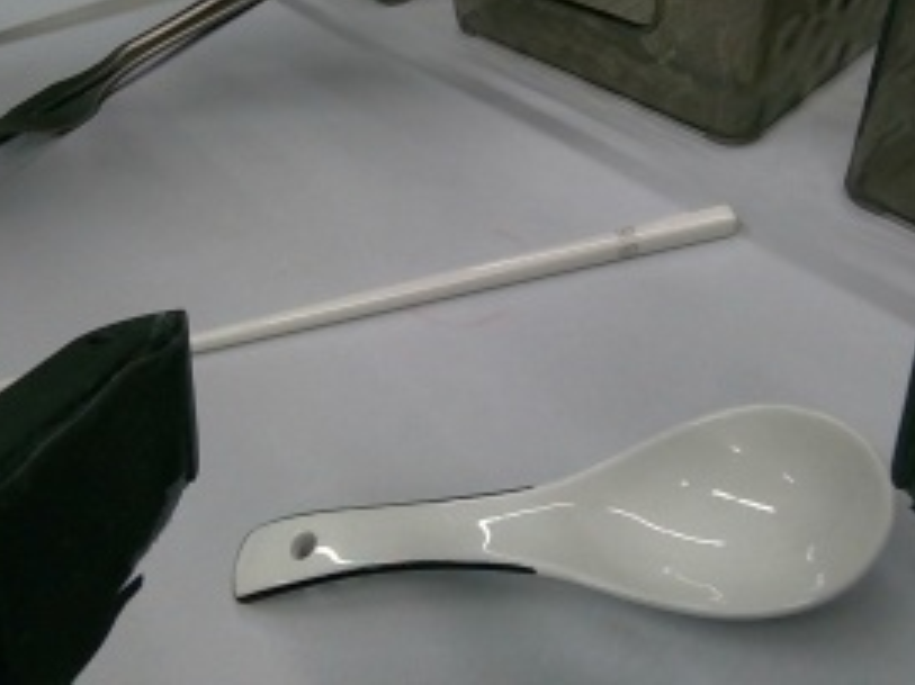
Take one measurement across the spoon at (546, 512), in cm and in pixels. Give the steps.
Real size ≈ 10.9 cm
Opposite edges: (332, 512), (893, 512)
Size in the image = 893 - 332 = 561 px
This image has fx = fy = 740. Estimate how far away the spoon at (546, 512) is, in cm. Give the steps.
Distance from the camera = focal length × real size / size in the image = 740 × 10.9 / 561 = 14.4 cm
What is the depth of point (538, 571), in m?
0.14
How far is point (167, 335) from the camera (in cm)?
8.3
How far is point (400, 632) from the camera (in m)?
0.15
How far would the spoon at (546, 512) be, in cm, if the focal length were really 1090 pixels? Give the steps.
Distance from the camera = focal length × real size / size in the image = 1090 × 10.9 / 561 = 21.2 cm
